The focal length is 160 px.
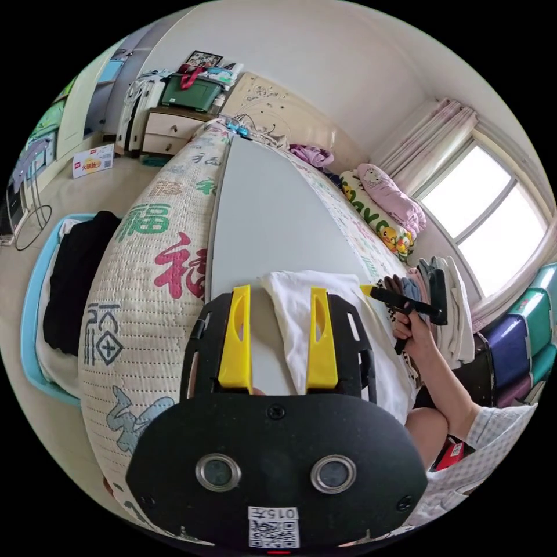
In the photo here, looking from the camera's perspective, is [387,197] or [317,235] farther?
[387,197]

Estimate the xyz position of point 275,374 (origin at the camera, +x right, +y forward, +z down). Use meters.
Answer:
(-0.007, 0.185, 0.113)

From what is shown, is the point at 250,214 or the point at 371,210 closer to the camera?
the point at 250,214

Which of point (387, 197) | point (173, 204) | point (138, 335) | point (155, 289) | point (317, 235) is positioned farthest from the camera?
point (387, 197)

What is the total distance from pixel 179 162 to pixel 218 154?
23.2 centimetres

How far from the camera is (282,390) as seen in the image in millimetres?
176

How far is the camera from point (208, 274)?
0.753ft

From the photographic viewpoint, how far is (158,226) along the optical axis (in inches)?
8.92

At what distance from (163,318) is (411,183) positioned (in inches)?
98.08

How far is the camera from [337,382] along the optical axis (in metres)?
0.061

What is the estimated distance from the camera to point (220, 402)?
47 mm

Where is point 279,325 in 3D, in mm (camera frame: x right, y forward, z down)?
(-2, 232, 60)

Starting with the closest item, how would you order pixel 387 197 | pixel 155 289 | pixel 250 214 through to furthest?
pixel 155 289 < pixel 250 214 < pixel 387 197

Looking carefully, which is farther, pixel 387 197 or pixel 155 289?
pixel 387 197

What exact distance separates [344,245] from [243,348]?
586 millimetres

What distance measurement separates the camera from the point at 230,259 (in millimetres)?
255

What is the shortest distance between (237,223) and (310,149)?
78.85 inches

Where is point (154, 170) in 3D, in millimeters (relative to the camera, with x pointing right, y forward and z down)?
(-1173, 995, -1042)

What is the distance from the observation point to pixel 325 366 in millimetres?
67

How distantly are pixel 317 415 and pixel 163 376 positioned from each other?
16.9cm

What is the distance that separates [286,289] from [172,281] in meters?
0.176

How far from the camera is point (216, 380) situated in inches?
2.41

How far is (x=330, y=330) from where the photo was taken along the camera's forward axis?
84mm
